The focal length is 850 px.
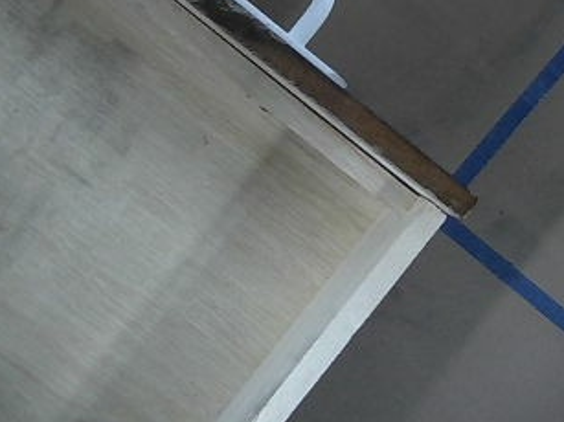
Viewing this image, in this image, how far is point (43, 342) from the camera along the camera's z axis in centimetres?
34.3

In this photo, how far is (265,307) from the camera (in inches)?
13.54

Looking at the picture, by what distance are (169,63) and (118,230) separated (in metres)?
0.07

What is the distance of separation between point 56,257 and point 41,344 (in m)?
0.03

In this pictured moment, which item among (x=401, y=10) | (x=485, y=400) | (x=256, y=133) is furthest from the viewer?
(x=485, y=400)

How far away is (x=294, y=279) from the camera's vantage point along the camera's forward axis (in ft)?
1.12

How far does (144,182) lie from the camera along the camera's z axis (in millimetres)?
336

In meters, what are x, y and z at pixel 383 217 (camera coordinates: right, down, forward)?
(0.040, 0.003, 0.338)

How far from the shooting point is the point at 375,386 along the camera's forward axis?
0.47 metres

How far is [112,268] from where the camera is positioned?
340 millimetres

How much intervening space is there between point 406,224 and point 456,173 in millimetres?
156

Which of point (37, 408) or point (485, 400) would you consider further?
point (485, 400)

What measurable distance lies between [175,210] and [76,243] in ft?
0.13

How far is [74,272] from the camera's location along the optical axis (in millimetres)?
339

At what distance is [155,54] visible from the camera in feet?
1.08

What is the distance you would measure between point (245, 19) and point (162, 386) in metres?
0.16

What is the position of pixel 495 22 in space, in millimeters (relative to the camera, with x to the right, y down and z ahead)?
(108, -96, 422)

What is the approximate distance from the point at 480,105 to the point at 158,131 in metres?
0.18

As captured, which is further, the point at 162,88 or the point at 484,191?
the point at 484,191

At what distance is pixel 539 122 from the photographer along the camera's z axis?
43.2cm

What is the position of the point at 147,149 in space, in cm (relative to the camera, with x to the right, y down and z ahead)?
(-5.1, -2.4, 33.5)

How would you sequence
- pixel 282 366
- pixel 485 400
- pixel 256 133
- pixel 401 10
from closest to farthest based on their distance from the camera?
pixel 282 366 < pixel 256 133 < pixel 401 10 < pixel 485 400

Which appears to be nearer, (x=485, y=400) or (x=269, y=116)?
(x=269, y=116)
